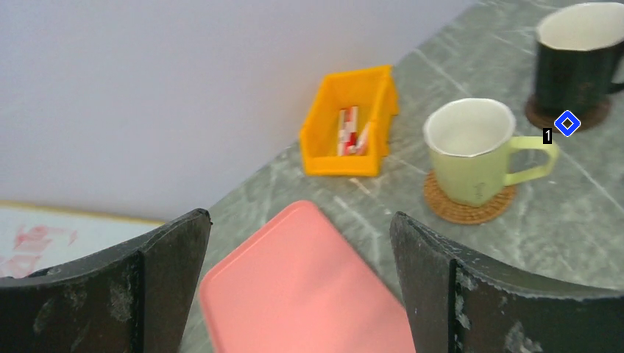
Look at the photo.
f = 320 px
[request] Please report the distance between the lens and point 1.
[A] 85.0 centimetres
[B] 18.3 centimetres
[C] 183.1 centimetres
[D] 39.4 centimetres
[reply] [D]
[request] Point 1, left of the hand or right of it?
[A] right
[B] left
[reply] [A]
